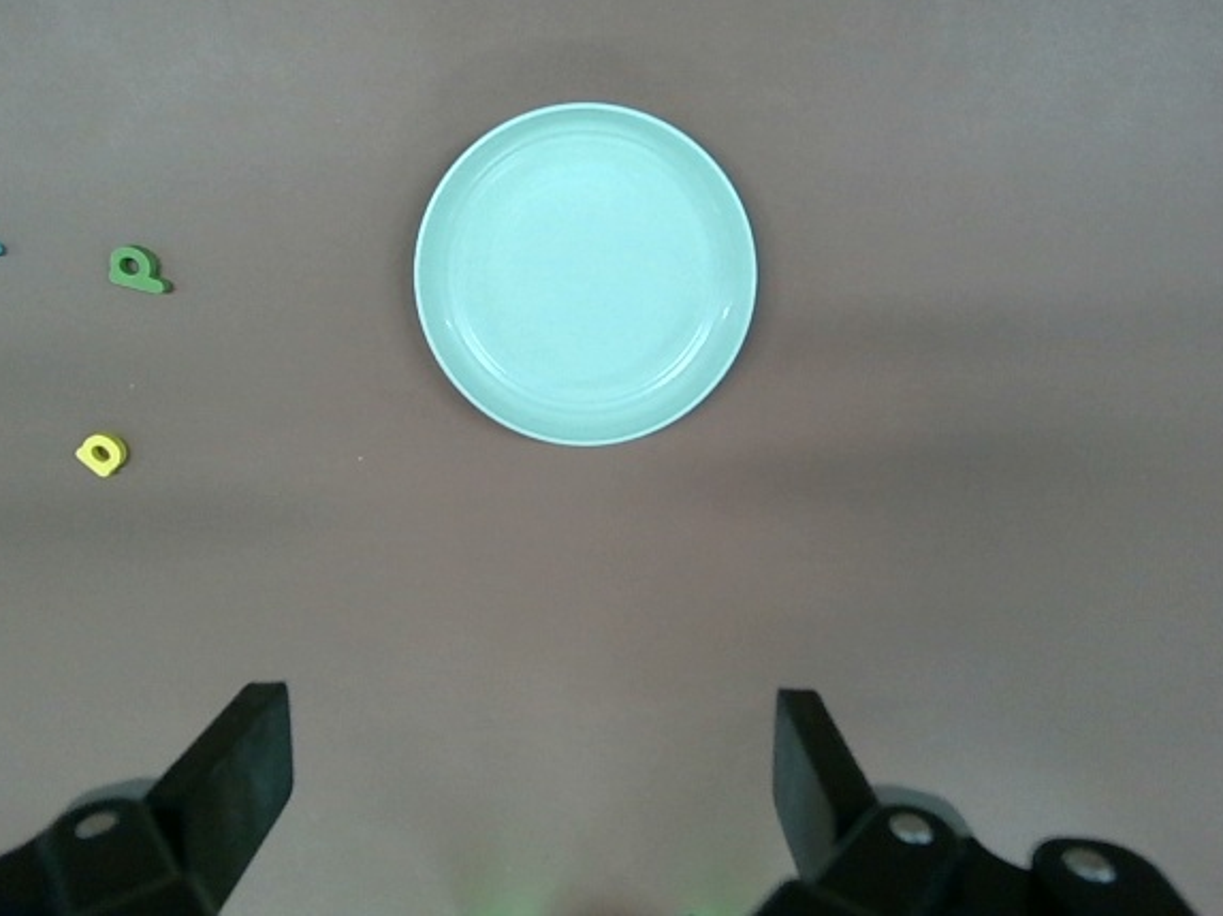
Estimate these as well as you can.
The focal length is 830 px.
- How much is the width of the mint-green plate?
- 0.197 metres
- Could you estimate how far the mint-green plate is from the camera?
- 0.494 metres
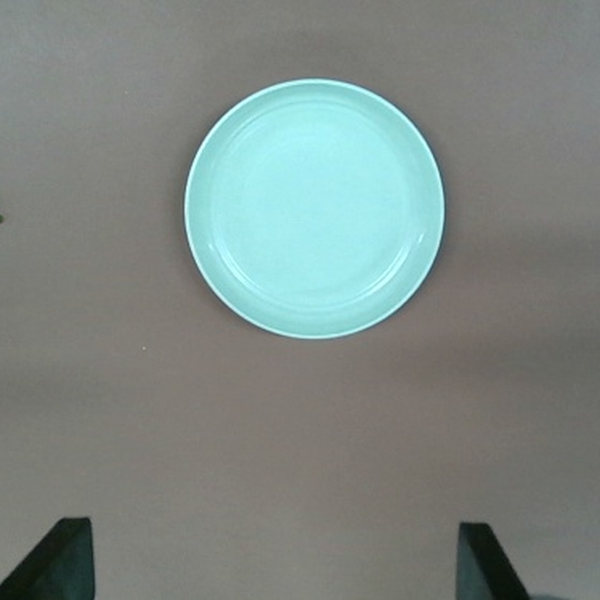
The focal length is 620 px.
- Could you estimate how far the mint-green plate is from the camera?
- 0.488 metres
